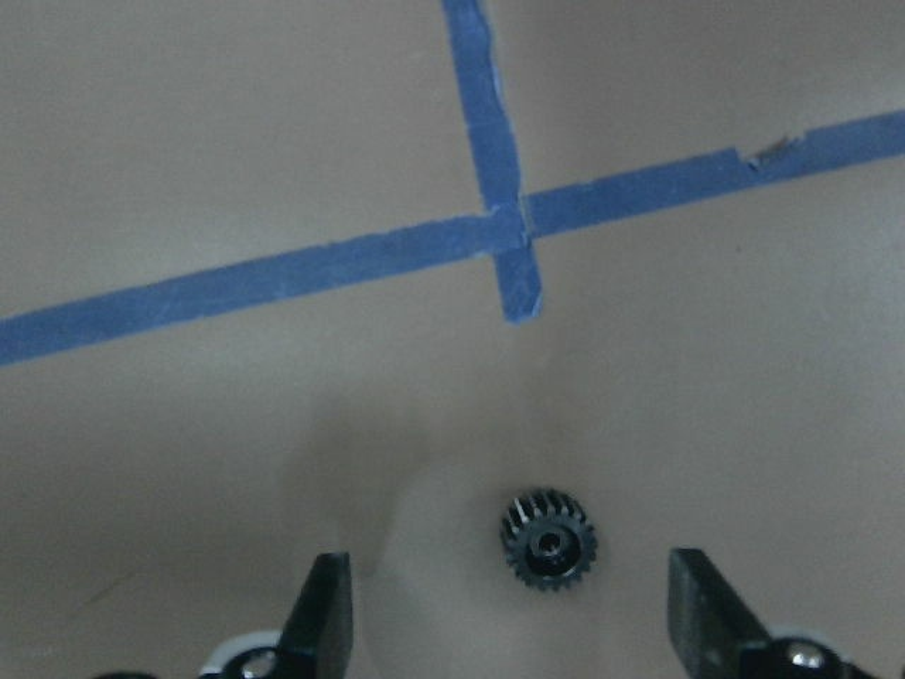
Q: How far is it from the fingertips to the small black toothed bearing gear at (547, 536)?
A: 15mm.
